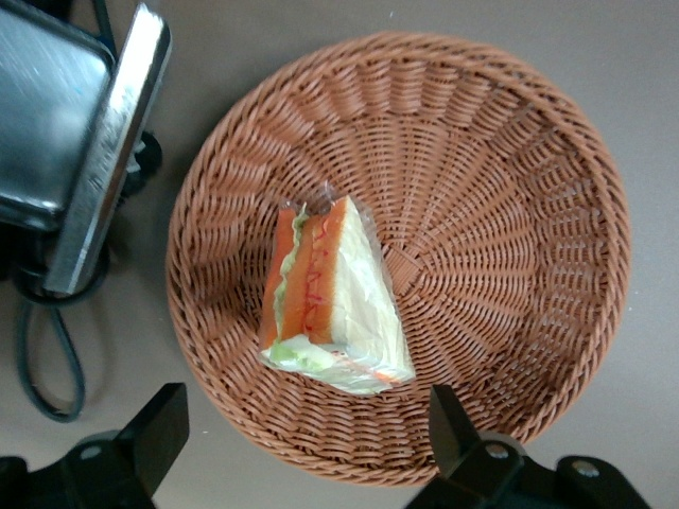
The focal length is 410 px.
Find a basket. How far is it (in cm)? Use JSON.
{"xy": [486, 177], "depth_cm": 28.4}
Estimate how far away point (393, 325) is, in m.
0.252
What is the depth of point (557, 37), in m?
0.286
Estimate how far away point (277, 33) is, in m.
0.276
